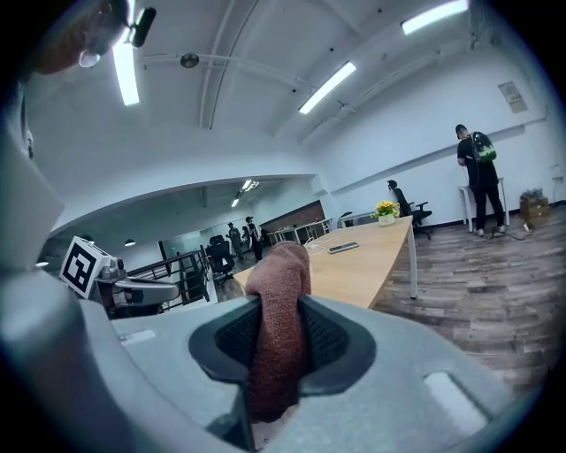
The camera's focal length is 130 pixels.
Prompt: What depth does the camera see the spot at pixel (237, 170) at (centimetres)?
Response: around 244.1 centimetres

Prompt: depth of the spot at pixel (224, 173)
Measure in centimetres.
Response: around 228.6 centimetres

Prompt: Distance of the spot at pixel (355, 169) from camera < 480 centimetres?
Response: yes

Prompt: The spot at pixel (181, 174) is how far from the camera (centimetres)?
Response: around 185.9 centimetres

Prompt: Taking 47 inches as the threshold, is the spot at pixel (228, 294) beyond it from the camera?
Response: yes

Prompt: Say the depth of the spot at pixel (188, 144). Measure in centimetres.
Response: around 194.5 centimetres

